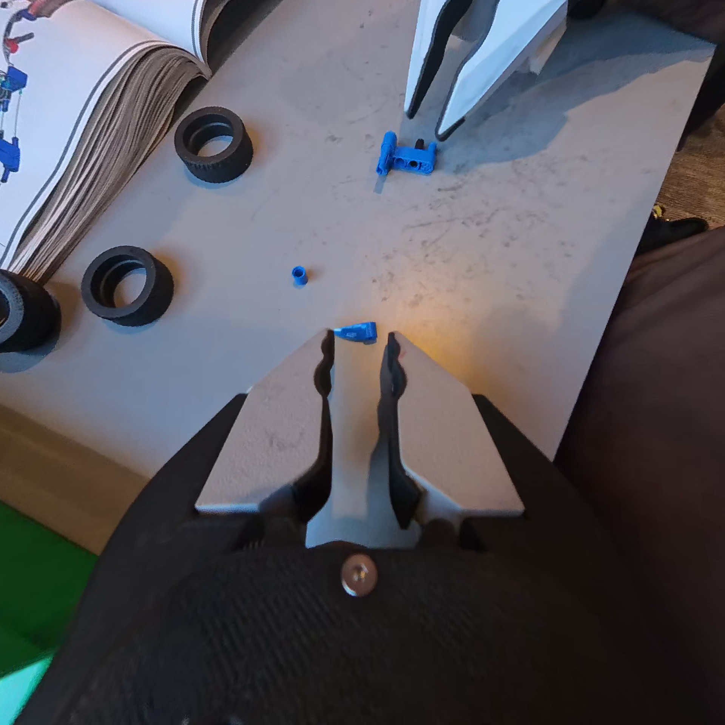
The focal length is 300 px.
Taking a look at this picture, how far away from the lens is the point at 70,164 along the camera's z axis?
0.547ft

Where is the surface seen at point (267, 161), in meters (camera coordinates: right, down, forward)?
(-0.059, -0.126, 0.190)

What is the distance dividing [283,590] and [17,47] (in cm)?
30.2

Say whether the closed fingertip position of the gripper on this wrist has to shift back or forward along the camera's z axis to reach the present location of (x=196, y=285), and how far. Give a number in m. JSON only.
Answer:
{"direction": "forward", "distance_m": 0.022}

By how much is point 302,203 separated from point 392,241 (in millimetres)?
60

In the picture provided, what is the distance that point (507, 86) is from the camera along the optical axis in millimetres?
190

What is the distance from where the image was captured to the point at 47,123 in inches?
6.53

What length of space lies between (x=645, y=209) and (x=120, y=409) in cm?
30.5

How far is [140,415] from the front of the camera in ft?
0.53

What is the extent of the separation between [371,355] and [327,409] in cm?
7.4

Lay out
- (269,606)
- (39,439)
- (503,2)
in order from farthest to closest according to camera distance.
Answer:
(39,439) → (503,2) → (269,606)

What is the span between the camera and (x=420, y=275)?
168mm

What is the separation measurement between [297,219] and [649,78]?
230 millimetres

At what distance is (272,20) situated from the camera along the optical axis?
0.21 meters

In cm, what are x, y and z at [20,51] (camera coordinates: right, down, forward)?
(-18.9, -17.2, 16.9)

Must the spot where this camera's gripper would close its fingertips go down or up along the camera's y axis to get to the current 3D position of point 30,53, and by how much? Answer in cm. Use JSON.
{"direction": "up", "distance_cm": 15.6}

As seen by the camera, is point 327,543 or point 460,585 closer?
point 460,585

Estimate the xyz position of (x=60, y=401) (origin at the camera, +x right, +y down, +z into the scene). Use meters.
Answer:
(-0.163, 0.021, 0.164)

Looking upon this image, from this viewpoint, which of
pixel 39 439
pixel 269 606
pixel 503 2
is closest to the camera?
pixel 269 606

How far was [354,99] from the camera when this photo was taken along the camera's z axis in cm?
19.6

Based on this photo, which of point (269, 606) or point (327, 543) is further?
point (327, 543)

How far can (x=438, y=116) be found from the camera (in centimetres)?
18.9

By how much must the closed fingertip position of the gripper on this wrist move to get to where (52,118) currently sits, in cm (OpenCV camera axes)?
(-16.8, -11.8, 1.3)

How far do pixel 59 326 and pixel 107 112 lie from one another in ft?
0.40

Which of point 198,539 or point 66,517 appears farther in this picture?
point 66,517

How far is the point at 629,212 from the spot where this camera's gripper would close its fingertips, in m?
0.16

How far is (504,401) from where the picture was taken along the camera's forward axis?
0.498 ft
